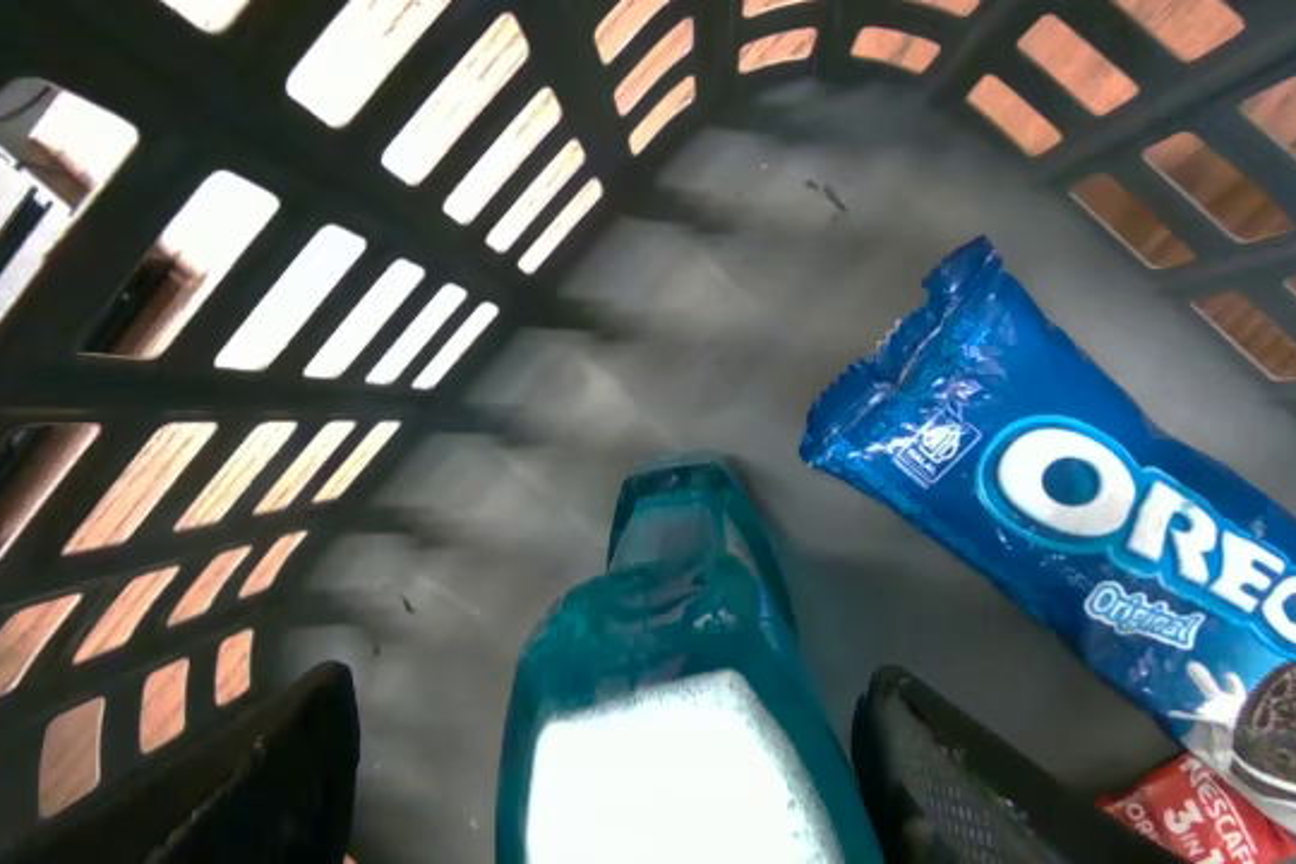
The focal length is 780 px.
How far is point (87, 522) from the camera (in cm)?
10.6
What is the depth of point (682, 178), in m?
0.189
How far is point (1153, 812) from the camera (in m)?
0.188
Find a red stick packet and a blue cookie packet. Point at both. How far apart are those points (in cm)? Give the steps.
Red stick packet: pixel (1179, 807), depth ~ 18.6 cm
Blue cookie packet: pixel (975, 423), depth ~ 16.6 cm
Gap in the image plane ~ 11.0 cm
Depth gap = 18.6 - 16.6 = 2.0 cm
Distance = sqrt(gap in the image plane**2 + depth gap**2) = sqrt(11.0**2 + 2.0**2) = 11.2 cm
